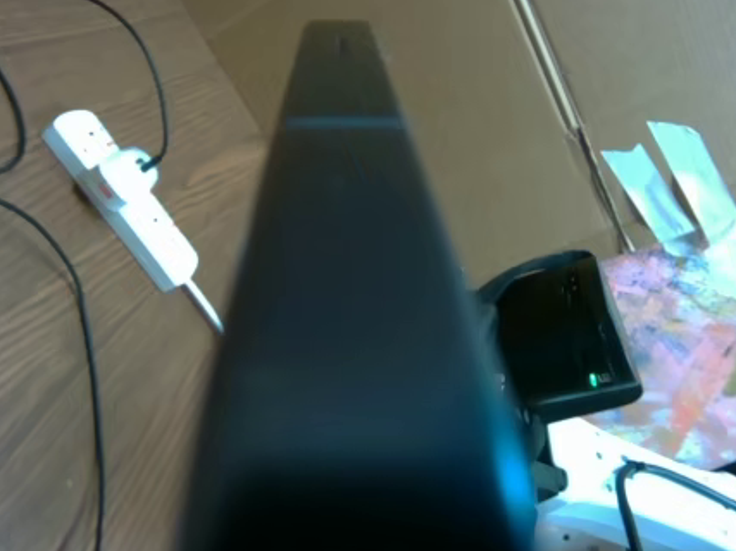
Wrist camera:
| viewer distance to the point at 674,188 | 0.836 m |
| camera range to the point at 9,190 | 0.489 m |
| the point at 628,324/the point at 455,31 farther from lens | The point at 628,324 |
